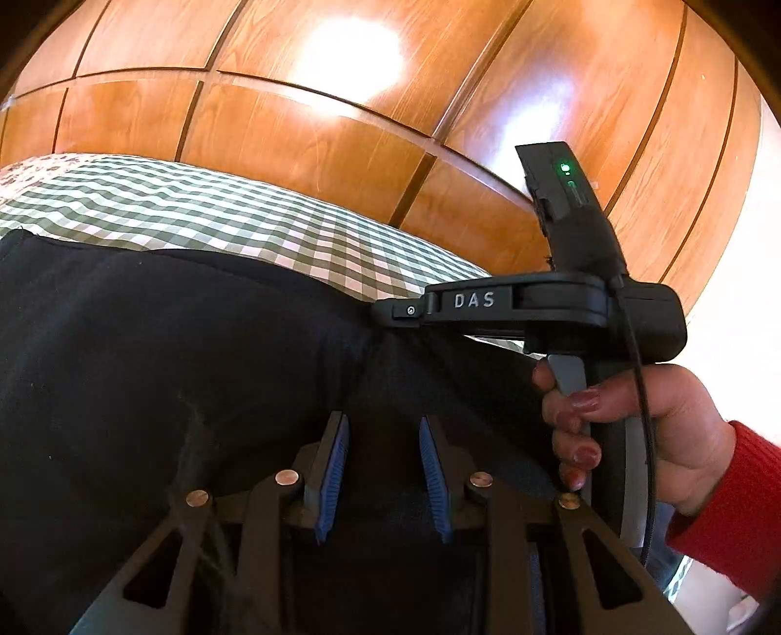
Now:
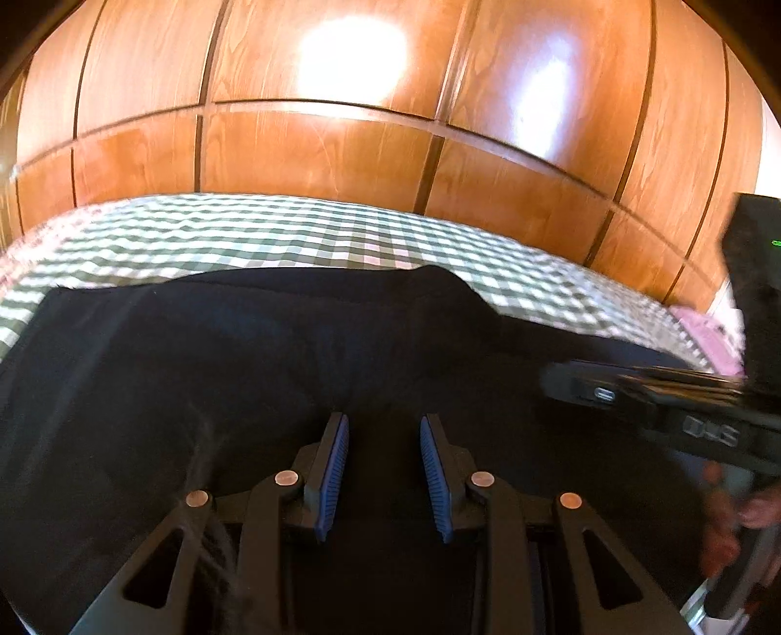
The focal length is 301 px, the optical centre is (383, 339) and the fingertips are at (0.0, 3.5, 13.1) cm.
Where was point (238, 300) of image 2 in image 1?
[226, 286]
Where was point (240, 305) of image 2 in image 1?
[228, 291]
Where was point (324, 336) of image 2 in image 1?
[317, 335]
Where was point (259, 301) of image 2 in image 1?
[249, 291]
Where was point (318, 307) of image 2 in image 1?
[313, 309]
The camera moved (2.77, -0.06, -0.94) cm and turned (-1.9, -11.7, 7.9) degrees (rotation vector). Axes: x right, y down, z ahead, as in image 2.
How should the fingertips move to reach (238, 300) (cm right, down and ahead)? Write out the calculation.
In image 1: (226, 286)
Lens distortion: large, but it mostly cancels out here
Without the rotation = (226, 286) rotated by (1.9, 11.7, -7.9) degrees = (291, 297)
Parallax in x = 291 − 238 = 53 px
Pixels from centre = 291 − 383 = -92 px
Depth = (focal length × move right − pixels from centre × move ahead) / parallax = (301 × 2.77 − (-92) × (-0.94)) / 53 = (833.77 − 86.48) / 53 = 747.29 / 53 = 14.1 cm
Right of the camera ≈ -7.5 cm
Down from the camera ≈ -2.0 cm
Offset = (right, down, depth) − fingertips = (-7.5, -2.0, 14.1) − (0.0, 3.5, 13.1) = (-7.5, -5.5, 1.0) cm
Between the fingers? no
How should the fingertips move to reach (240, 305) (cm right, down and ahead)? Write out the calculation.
In image 1: (228, 291)
Lens distortion: large, but it mostly cancels out here
Without the rotation = (228, 291) rotated by (1.9, 11.7, -7.9) degrees = (293, 301)
Parallax in x = 293 − 240 = 53 px
Pixels from centre = 293 − 383 = -90 px
Depth = (focal length × move right − pixels from centre × move ahead) / parallax = (301 × 2.77 − (-90) × (-0.94)) / 53 = (833.77 − 84.6) / 53 = 749.17 / 53 = 14.1 cm
Right of the camera ≈ -7.4 cm
Down from the camera ≈ -1.7 cm
Offset = (right, down, depth) − fingertips = (-7.4, -1.7, 14.1) − (0.0, 3.5, 13.1) = (-7.4, -5.2, 1.0) cm
Between the fingers? no
